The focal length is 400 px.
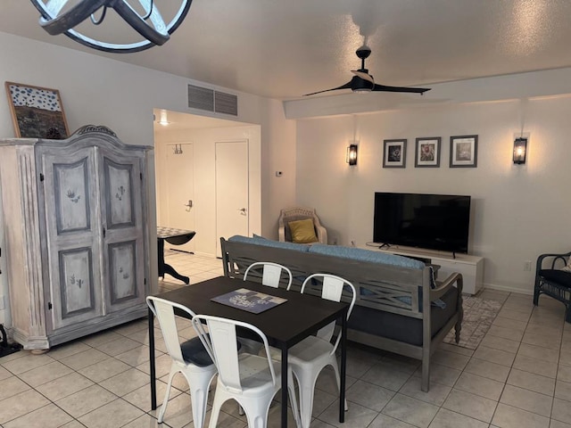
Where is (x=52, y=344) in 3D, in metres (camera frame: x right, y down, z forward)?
(-2.00, 1.12, 3.38)

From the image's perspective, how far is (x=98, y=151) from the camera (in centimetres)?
352

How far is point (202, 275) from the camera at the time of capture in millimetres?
5875

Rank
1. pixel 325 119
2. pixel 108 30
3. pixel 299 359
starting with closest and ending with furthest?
pixel 299 359 < pixel 108 30 < pixel 325 119

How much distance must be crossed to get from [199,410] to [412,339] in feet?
5.12

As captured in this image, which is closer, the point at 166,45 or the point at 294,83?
the point at 166,45

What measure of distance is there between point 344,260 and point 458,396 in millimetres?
1220

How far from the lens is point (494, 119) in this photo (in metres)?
5.14

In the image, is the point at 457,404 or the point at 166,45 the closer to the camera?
the point at 457,404

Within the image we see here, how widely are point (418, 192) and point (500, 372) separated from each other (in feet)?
10.2

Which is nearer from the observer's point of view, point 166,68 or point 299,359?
point 299,359

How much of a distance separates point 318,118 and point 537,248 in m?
3.65

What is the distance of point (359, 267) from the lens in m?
2.99

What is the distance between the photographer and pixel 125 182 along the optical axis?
3.78m

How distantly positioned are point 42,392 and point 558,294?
16.0 ft

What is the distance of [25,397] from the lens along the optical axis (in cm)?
273

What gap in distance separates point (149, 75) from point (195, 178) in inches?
112

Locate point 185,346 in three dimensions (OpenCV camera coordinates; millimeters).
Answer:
(-630, 832, 2484)

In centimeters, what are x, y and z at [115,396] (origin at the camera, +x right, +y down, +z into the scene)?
(-118, 127, 275)

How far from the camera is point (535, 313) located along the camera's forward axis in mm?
4410

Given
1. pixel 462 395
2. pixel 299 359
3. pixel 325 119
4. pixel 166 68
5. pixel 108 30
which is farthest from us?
pixel 325 119

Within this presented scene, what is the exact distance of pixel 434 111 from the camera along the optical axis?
5551mm

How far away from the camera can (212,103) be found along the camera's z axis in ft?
17.6
